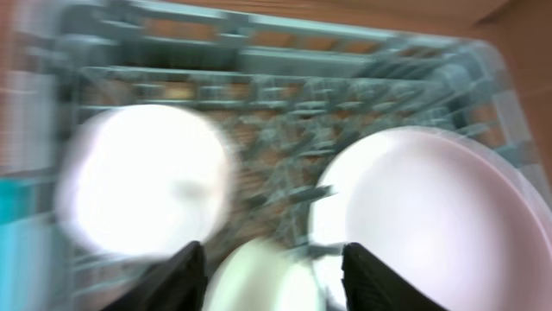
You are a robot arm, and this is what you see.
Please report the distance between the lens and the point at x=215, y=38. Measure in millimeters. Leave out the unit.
269
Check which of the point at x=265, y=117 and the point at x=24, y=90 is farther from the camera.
point at x=265, y=117
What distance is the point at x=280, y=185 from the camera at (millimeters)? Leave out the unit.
315
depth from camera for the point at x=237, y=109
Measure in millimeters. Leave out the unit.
323
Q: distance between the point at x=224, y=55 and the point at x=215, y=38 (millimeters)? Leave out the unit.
28
